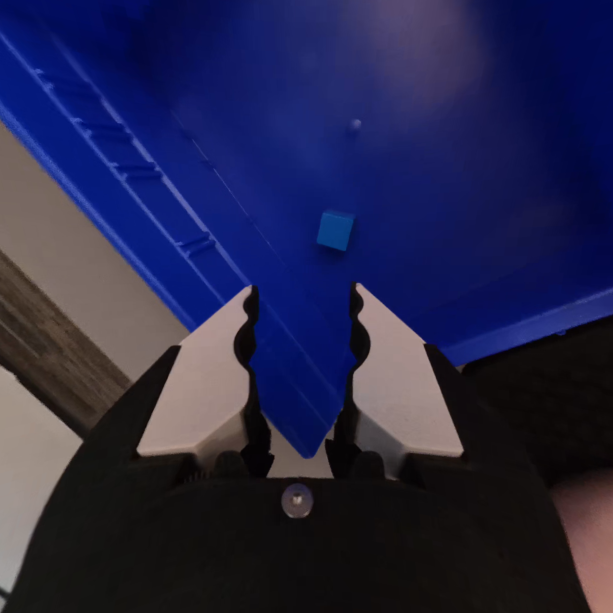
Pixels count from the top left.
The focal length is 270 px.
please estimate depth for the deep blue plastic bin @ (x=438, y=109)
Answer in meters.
The camera is 0.154 meters from the deep blue plastic bin @ (x=438, y=109).
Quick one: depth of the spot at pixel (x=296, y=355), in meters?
About 0.183 meters.
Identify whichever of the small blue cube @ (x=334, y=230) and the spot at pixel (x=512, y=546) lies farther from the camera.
The small blue cube @ (x=334, y=230) is further.
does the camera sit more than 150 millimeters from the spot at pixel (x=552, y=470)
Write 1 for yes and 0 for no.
1
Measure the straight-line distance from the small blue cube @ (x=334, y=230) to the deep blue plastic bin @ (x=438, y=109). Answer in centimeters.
Estimated: 8.5 centimeters.
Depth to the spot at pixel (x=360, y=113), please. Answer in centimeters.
16.3 centimeters or so.
